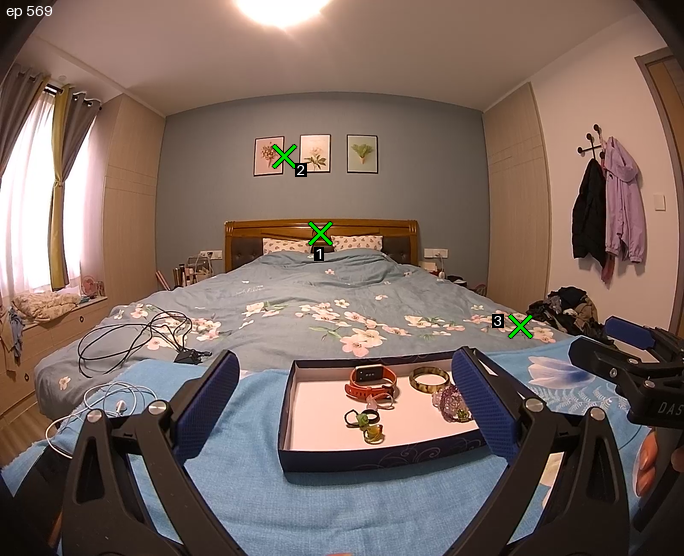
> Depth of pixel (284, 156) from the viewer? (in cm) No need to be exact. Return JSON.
{"answer_cm": 231}
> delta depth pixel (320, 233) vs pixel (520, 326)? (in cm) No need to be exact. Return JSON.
{"answer_cm": 155}
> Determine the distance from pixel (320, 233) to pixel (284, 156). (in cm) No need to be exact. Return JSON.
{"answer_cm": 85}
